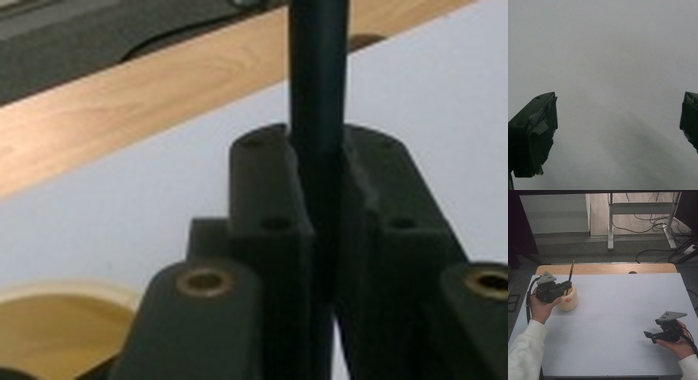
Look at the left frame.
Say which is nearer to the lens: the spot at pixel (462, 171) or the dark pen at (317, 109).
dark pen at (317, 109)
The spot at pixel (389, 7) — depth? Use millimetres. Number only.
556
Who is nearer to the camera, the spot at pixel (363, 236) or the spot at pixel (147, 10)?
spot at pixel (363, 236)
